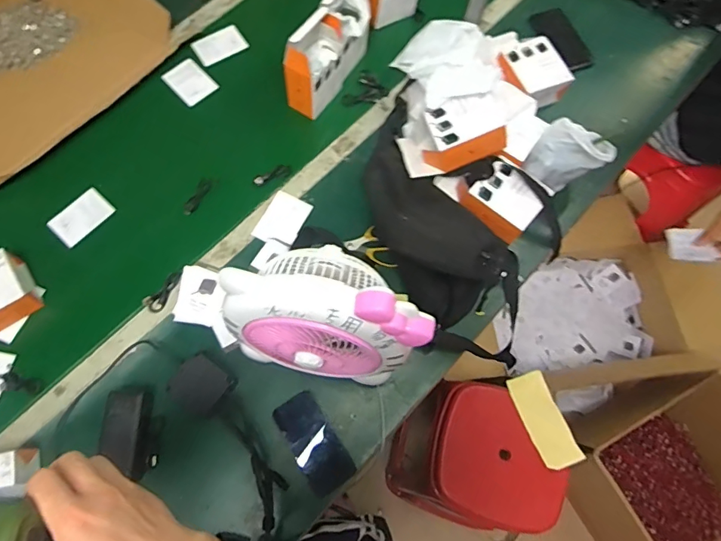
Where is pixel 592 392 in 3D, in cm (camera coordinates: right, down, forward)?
(68.6, 36.2, 141.9)

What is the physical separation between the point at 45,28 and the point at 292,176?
1.999 ft

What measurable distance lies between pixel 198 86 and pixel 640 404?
1248mm

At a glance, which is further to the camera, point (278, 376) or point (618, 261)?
point (618, 261)

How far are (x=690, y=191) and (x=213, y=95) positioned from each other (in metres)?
1.268

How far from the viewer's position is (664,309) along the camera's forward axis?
1.414 metres

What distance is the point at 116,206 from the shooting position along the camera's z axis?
813mm

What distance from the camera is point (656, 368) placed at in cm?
118.0

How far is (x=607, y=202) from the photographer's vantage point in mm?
1388

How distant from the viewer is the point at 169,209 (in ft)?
2.671

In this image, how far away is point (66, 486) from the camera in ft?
0.987

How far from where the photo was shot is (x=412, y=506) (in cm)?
133.6

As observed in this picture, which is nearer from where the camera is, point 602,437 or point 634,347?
point 602,437

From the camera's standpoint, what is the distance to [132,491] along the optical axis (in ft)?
1.066

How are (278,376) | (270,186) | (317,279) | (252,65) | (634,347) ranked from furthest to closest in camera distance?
(634,347) → (252,65) → (270,186) → (278,376) → (317,279)

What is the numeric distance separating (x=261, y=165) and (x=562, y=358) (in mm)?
1043

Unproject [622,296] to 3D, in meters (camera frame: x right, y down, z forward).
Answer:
(0.789, 0.078, 1.455)

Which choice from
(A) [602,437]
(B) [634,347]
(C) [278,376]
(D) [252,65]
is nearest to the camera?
(C) [278,376]

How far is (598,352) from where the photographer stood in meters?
1.390

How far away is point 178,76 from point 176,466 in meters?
0.729

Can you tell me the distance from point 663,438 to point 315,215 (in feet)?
3.833

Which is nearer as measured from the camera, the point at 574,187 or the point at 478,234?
the point at 478,234

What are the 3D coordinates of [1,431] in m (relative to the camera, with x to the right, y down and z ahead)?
(-0.565, 0.253, 0.684)
